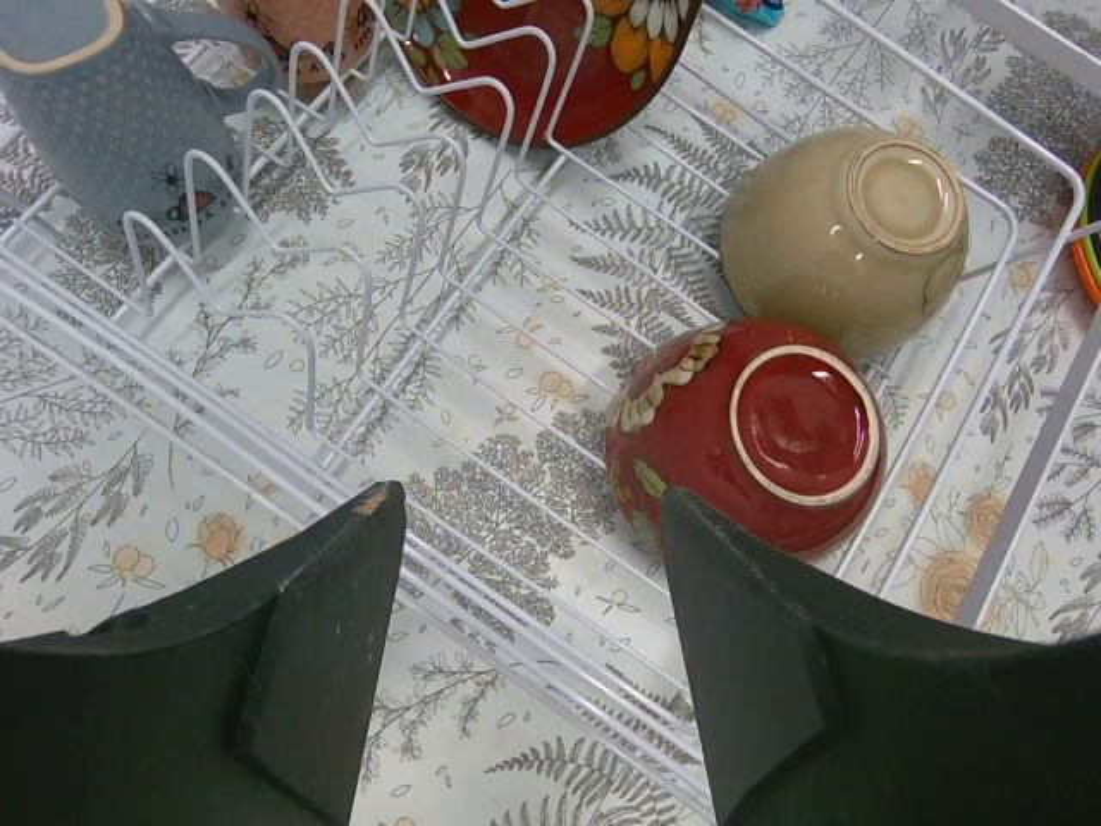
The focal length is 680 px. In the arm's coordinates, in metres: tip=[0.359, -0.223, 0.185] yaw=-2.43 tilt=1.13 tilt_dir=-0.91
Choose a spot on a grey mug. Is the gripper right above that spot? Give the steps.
Grey mug: pixel (112, 110)
Where the gripper would land: (491, 548)
Offset right in the image ~ -0.144 m
Offset up in the image ~ 0.147 m
Image right, in the arm's axes = (cos(yaw), sin(yaw)) = (cos(-2.43), sin(-2.43)) = (-0.757, -0.653)
Image up, in the arm's axes = (-sin(yaw), cos(yaw)) = (0.653, -0.757)
Move = offset right * image right + offset up * image up = -0.144 * (-0.757, -0.653) + 0.147 * (0.653, -0.757) = (0.205, -0.017) m
New position = tip + move = (0.359, -0.223) + (0.205, -0.017) = (0.564, -0.240) m
Distance to move = sqrt(0.205**2 + (-0.017)**2) = 0.206 m
Lined up (within 0.02 m)? 0.206 >= 0.02, so no
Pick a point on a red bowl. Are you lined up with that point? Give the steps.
Red bowl: pixel (747, 413)
Where the gripper would land: (491, 548)
Offset right in the image ~ 0.085 m
Offset up in the image ~ 0.042 m
Image right, in the arm's axes = (cos(yaw), sin(yaw)) = (cos(-2.43), sin(-2.43)) = (-0.757, -0.653)
Image up, in the arm's axes = (-sin(yaw), cos(yaw)) = (0.653, -0.757)
Move = offset right * image right + offset up * image up = 0.085 * (-0.757, -0.653) + 0.042 * (0.653, -0.757) = (-0.037, -0.087) m
New position = tip + move = (0.359, -0.223) + (-0.037, -0.087) = (0.322, -0.310) m
Distance to move = sqrt((-0.037)**2 + (-0.087)**2) = 0.095 m
Lined up (within 0.02 m)? 0.095 >= 0.02, so no
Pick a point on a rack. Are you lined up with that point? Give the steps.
Rack: pixel (387, 370)
Where the gripper would land: (491, 548)
Offset right in the image ~ -0.051 m
Offset up in the image ~ 0.082 m
Image right, in the arm's axes = (cos(yaw), sin(yaw)) = (cos(-2.43), sin(-2.43)) = (-0.757, -0.653)
Image up, in the arm's axes = (-sin(yaw), cos(yaw)) = (0.653, -0.757)
Move = offset right * image right + offset up * image up = -0.051 * (-0.757, -0.653) + 0.082 * (0.653, -0.757) = (0.092, -0.029) m
New position = tip + move = (0.359, -0.223) + (0.092, -0.029) = (0.451, -0.252) m
Distance to move = sqrt(0.092**2 + (-0.029)**2) = 0.096 m
Lined up (within 0.02 m)? 0.096 >= 0.02, so no
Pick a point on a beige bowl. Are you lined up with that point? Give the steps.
Beige bowl: pixel (847, 236)
Where the gripper would land: (491, 548)
Offset right in the image ~ 0.138 m
Offset up in the image ~ 0.122 m
Image right, in the arm's axes = (cos(yaw), sin(yaw)) = (cos(-2.43), sin(-2.43)) = (-0.757, -0.653)
Image up, in the arm's axes = (-sin(yaw), cos(yaw)) = (0.653, -0.757)
Move = offset right * image right + offset up * image up = 0.138 * (-0.757, -0.653) + 0.122 * (0.653, -0.757) = (-0.025, -0.182) m
New position = tip + move = (0.359, -0.223) + (-0.025, -0.182) = (0.334, -0.405) m
Distance to move = sqrt((-0.025)**2 + (-0.182)**2) = 0.184 m
Lined up (within 0.02 m)? 0.184 >= 0.02, so no
